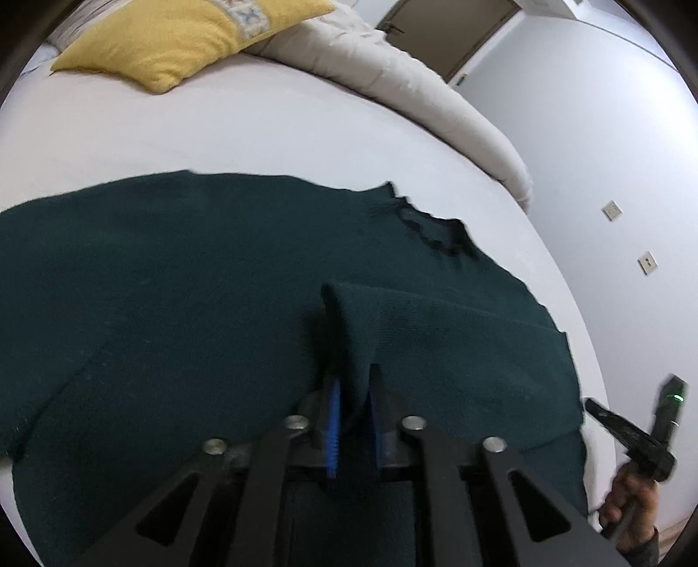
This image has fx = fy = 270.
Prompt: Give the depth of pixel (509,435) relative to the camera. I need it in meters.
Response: 0.138 metres

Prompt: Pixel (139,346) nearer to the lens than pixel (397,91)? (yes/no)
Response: yes

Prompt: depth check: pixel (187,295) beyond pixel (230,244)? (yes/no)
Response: no

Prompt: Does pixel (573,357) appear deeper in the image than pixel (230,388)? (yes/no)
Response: yes

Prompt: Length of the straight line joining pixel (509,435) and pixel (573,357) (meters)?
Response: 0.329 metres

